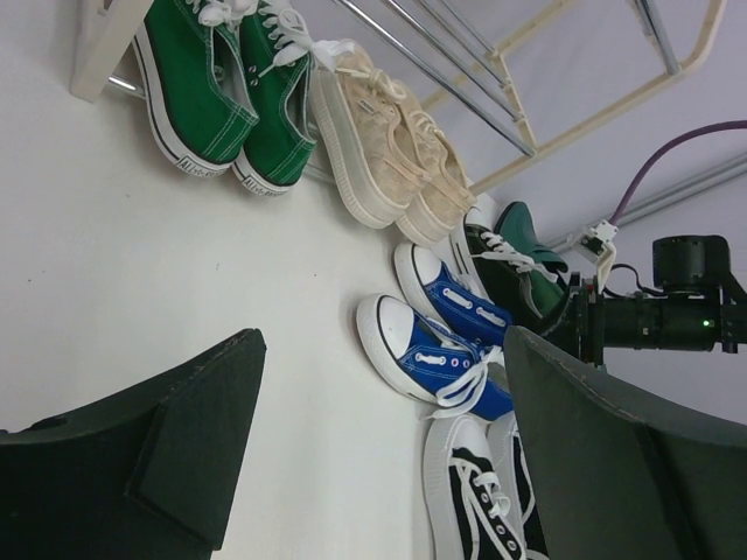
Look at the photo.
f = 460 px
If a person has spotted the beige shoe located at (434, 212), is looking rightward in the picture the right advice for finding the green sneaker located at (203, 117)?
no
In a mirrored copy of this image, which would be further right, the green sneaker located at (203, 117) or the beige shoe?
the green sneaker
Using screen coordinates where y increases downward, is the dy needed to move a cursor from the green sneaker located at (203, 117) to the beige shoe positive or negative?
positive
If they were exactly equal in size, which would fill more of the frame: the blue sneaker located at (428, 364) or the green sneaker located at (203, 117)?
the green sneaker
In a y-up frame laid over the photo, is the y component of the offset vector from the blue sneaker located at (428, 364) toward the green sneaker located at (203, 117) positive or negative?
positive
